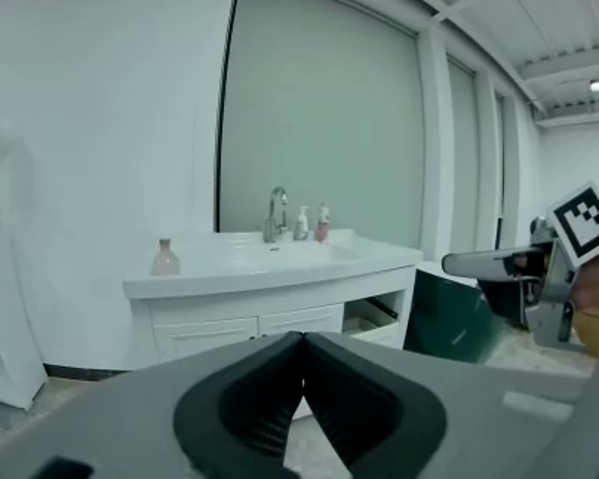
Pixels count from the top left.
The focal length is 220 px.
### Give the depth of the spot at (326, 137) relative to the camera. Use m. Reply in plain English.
The camera is separated from the spot at (326, 137) by 1.30 meters.

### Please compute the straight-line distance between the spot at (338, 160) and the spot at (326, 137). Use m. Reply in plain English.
The real-world distance between the spot at (338, 160) and the spot at (326, 137) is approximately 0.17 meters.

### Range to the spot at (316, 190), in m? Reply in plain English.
The z-distance from the camera to the spot at (316, 190) is 1.33 meters.

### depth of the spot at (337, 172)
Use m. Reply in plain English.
Measured from the camera, the spot at (337, 172) is 1.37 meters away.

